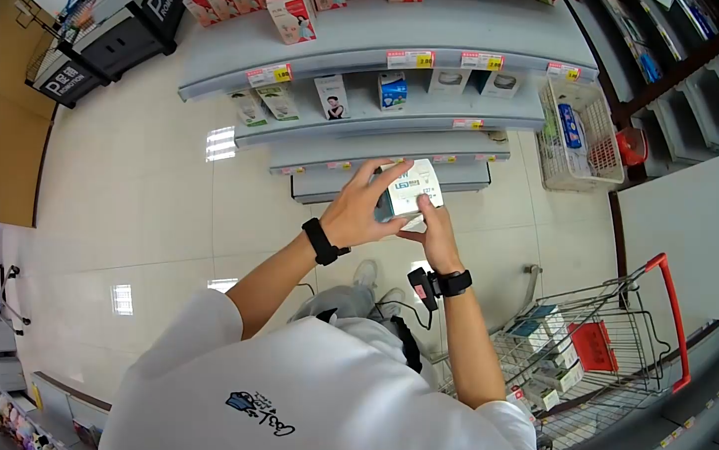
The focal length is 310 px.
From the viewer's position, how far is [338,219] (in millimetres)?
414

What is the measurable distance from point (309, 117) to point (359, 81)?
6.65 inches

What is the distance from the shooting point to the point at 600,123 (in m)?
1.29

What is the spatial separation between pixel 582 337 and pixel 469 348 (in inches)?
27.98

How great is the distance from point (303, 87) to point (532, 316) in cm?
104.8

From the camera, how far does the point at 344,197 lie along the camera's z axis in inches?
16.25

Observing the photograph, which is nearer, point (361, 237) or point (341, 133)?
point (361, 237)

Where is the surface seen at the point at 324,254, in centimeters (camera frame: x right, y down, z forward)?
(-4.7, 4.0, 41.5)

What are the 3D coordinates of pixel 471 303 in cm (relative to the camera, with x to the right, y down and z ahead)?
(16.8, 11.7, 42.9)

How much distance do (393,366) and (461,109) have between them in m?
0.71

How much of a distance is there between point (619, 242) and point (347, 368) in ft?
6.17

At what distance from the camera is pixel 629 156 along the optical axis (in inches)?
49.34

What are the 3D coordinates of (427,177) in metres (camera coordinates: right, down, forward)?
(0.098, -0.070, 0.434)

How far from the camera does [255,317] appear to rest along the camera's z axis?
0.42m

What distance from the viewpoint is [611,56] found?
1325 mm

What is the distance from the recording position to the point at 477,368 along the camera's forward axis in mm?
411

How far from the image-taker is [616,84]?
1360 mm

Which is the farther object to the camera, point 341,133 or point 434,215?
point 341,133

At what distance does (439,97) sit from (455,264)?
538 millimetres

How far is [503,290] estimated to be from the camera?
1.38m
